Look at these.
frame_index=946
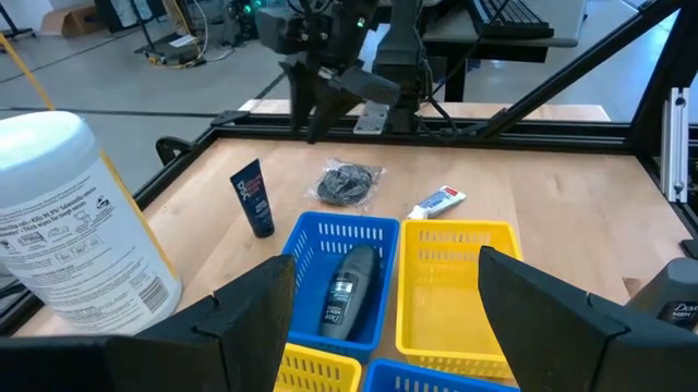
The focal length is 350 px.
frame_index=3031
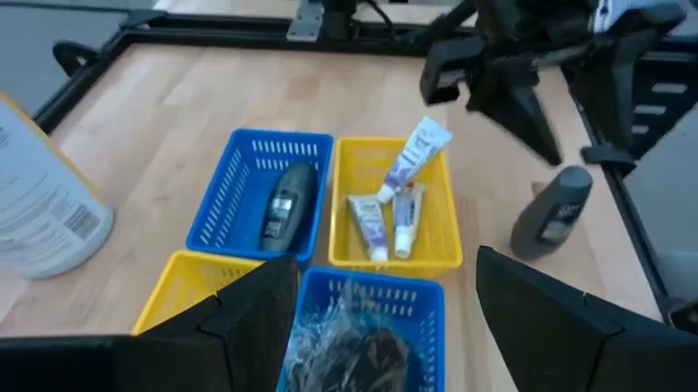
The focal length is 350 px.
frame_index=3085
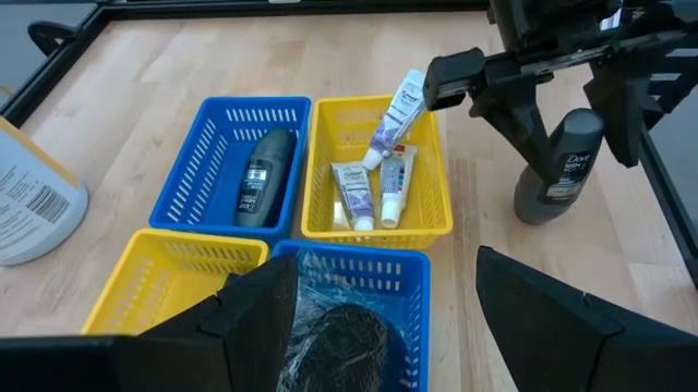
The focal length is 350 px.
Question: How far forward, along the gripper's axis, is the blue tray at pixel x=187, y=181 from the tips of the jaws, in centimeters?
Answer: 21.4 centimetres

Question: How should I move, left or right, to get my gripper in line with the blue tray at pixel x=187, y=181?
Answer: left

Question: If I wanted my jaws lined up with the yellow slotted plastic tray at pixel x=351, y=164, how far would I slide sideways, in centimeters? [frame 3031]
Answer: left: 1.1 centimetres

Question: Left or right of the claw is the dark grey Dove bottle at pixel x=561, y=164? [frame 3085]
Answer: right

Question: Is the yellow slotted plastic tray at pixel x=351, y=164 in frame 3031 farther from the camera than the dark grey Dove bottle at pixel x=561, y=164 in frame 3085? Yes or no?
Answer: yes

